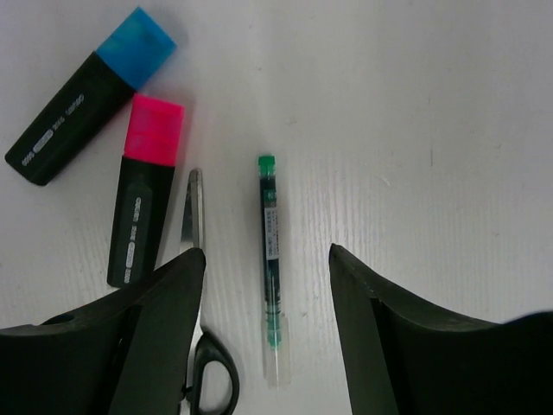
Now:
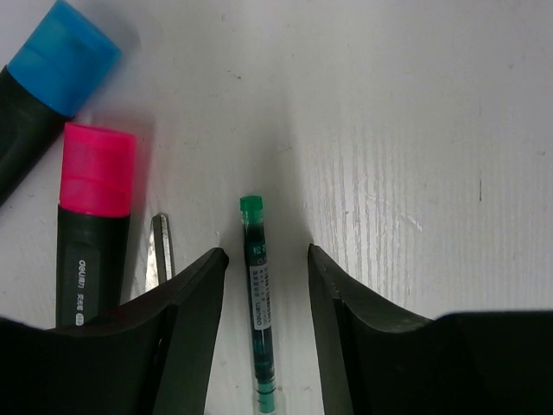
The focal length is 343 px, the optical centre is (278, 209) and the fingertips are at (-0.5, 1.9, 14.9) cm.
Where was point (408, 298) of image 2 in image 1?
[381, 239]
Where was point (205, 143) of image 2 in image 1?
[232, 115]
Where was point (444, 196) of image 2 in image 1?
[406, 161]
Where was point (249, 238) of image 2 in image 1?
[264, 186]
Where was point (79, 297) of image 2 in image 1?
[132, 229]
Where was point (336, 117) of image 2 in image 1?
[329, 101]
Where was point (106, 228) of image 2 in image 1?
[158, 173]
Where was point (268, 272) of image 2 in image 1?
[277, 214]
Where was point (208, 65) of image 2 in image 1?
[238, 59]
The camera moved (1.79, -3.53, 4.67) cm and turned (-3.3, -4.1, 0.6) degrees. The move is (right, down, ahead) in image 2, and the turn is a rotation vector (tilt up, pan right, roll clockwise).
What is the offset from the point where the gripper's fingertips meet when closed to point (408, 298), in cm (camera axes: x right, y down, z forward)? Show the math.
In image 1: (381, 239)
Lens distortion: small
With the camera's turn undone = (381, 239) rotated by (3.3, 4.1, -0.6) degrees = (408, 218)
Disparity in y = 218 − 298 = -80 px
Pixels from centre = 218 − 209 = 9 px
Depth = (focal length × move down − pixels from centre × move ahead) ÷ disparity = (343 × (-3.53) − 9 × 4.67) ÷ (-80) = (-1210.79 − 42.03) ÷ (-80) = -1252.82 ÷ (-80) = 15.7 cm
Right of the camera = (x − centre x) × depth ÷ focal length = (408 − 278) × 15.7 ÷ 343 = 6.0 cm
Down from the camera = (y − centre y) × depth ÷ focal length = (298 − 209) × 15.7 ÷ 343 = 4.1 cm
Offset = (right, down, depth) − fingertips = (6.0, 4.1, 15.7) − (-0.5, 1.9, 14.9) = (6.5, 2.2, 0.8) cm
Would closing now pinch that exact spot? no
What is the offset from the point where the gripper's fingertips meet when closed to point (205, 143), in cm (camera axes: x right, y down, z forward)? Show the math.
In image 1: (232, 115)
Lens distortion: small
With the camera's turn undone = (232, 115) rotated by (3.3, 4.1, -0.6) degrees = (255, 95)
Disparity in x = 255 − 205 = 50 px
Pixels from centre = 255 − 278 = -23 px
Depth = (focal length × move right − pixels from centre × move ahead) ÷ disparity = (343 × 1.79 − (-23) × 4.67) ÷ 50 = (613.97 − (-107.41)) ÷ 50 = 721.38 ÷ 50 = 14.4 cm
Right of the camera = (x − centre x) × depth ÷ focal length = (205 − 278) × 14.4 ÷ 343 = -3.1 cm
Down from the camera = (y − centre y) × depth ÷ focal length = (143 − 209) × 14.4 ÷ 343 = -2.8 cm
Offset = (right, down, depth) − fingertips = (-3.1, -2.8, 14.4) − (-0.5, 1.9, 14.9) = (-2.6, -4.7, -0.5) cm
Would closing now pinch that exact spot? no
